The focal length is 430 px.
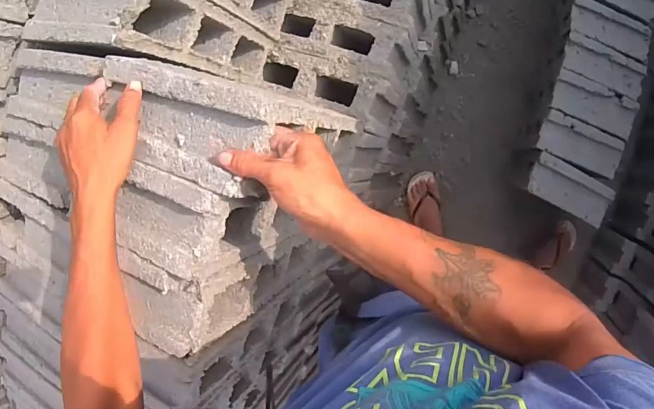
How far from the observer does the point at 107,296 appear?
0.338m

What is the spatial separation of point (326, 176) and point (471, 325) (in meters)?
0.176

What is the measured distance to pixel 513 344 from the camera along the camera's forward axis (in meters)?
0.309

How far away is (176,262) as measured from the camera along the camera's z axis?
40.1 cm

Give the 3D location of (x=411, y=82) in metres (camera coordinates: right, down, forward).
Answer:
(0.180, -0.271, 0.900)

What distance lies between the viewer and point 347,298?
0.585 metres

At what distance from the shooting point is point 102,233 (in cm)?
34.2

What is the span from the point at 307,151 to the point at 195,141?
0.374ft

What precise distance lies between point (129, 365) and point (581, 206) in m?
0.879

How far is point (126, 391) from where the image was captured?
327mm

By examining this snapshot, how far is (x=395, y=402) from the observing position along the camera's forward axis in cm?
24.9

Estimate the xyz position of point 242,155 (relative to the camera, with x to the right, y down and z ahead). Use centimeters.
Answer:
(-7.4, -4.4, 37.2)

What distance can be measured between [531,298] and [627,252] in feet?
2.758

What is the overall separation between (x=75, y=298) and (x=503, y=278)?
1.198ft

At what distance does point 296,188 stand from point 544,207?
1.090 metres

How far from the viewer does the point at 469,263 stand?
329 mm

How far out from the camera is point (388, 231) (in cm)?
34.9

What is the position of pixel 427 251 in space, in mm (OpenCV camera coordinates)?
(82, 37, 340)
